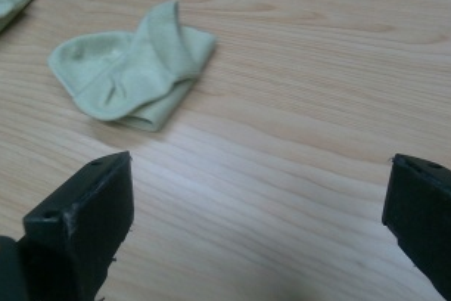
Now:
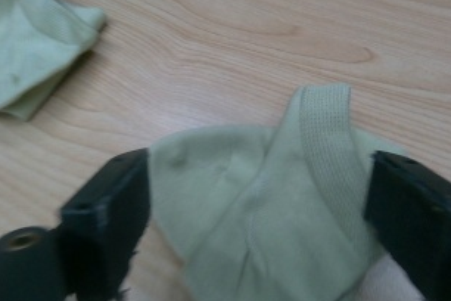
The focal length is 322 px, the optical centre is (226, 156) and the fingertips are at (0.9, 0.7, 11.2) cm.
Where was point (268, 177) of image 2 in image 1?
[130, 53]
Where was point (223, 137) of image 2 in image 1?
[105, 38]
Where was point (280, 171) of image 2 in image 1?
[137, 49]
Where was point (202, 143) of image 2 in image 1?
[92, 42]
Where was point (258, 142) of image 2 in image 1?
[126, 38]
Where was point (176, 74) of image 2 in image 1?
[83, 20]
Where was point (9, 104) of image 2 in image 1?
out of view
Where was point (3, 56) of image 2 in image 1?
out of view
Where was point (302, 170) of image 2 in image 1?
[149, 47]
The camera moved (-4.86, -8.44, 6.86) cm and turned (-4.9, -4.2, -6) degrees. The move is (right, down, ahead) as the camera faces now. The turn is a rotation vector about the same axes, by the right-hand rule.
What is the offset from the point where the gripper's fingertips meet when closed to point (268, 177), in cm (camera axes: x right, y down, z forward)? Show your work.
Same point in image 1: (130, 53)
Lens distortion: small
With the camera's turn undone = (130, 53) rotated by (4.9, 4.2, 6) degrees = (165, 15)
Parallax in y = 15 - 177 = -162 px
Pixels from centre = 15 - 156 = -141 px
Depth = (focal length · move down - pixels from centre · move ahead) / parallax = (322 · (-8.44) - (-141) · 6.86) / (-162) = (-2717.68 - (-967.26)) / (-162) = -1750.42 / (-162) = 10.8 cm
Right of the camera = (x - centre x) · depth / focal length = (268 - 226) · 10.8 / 322 = 1.4 cm
Down from the camera = (y - centre y) · depth / focal length = (177 - 156) · 10.8 / 322 = 0.7 cm
From the fingertips = (right, down, depth) - fingertips = (1.4, 0.7, 10.8) - (0.9, 0.7, 11.2) = (0.5, 0.0, -0.4) cm
If I closed now, would that point be between the fingertips? yes
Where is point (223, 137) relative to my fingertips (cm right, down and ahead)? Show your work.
Same point in image 1: (105, 38)
Lens distortion: small
With the camera's turn undone = (105, 38) rotated by (4.9, 4.2, 6) degrees = (142, -2)
Parallax in y = -2 - 137 = -139 px
Pixels from centre = -2 - 156 = -158 px
Depth = (focal length · move down - pixels from centre · move ahead) / parallax = (322 · (-8.44) - (-158) · 6.86) / (-139) = (-2717.68 - (-1083.88)) / (-139) = -1633.8 / (-139) = 11.8 cm
Right of the camera = (x - centre x) · depth / focal length = (223 - 226) · 11.8 / 322 = -0.1 cm
Down from the camera = (y - centre y) · depth / focal length = (137 - 156) · 11.8 / 322 = -0.7 cm
From the fingertips = (right, down, depth) - fingertips = (-0.1, -0.7, 11.8) - (0.9, 0.7, 11.2) = (-1.0, -1.4, 0.6) cm
If I closed now, would that point be between the fingertips? maybe
